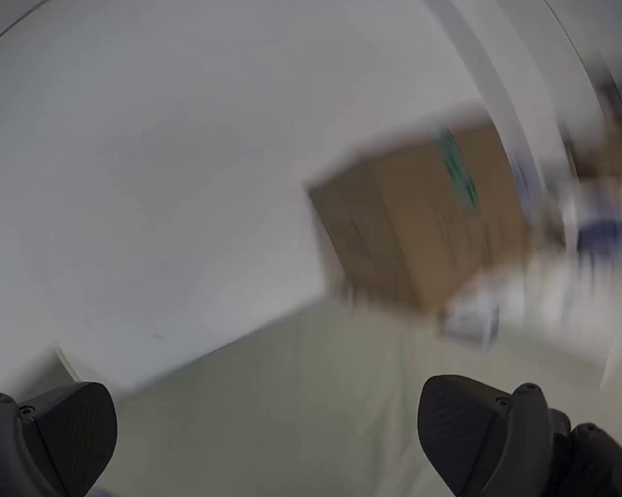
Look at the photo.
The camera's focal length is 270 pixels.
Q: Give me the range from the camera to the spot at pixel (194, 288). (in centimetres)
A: About 111.3 cm.
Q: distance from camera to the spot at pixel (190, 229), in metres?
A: About 1.095 m.
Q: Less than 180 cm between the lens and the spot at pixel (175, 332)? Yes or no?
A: Yes.
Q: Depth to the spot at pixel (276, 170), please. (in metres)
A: About 1.177 m.
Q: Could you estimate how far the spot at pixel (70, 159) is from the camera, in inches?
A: About 35.8 in.
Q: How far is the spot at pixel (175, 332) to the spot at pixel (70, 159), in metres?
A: About 1.017 m.
